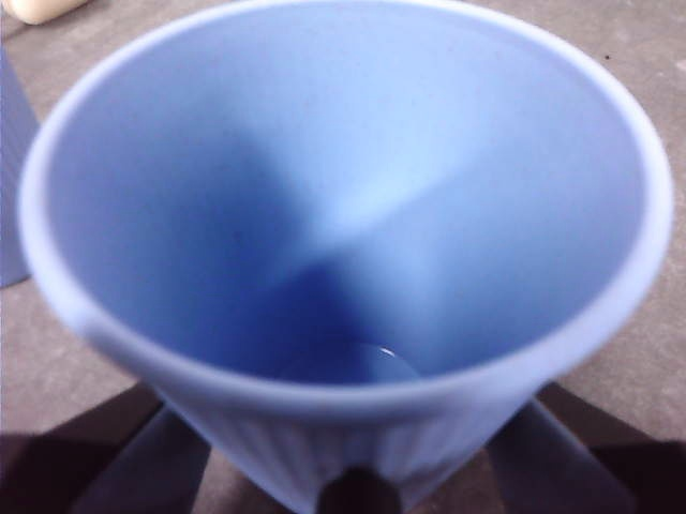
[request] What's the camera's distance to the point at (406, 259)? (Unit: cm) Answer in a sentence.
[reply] The estimated depth of the point at (406, 259) from the camera is 12.5 centimetres.
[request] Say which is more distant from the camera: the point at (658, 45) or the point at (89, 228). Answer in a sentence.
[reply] Measured from the camera, the farther of the point at (658, 45) and the point at (89, 228) is the point at (658, 45).
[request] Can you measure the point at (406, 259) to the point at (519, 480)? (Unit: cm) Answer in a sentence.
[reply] The 3D distance between the point at (406, 259) and the point at (519, 480) comes to 5.6 centimetres.
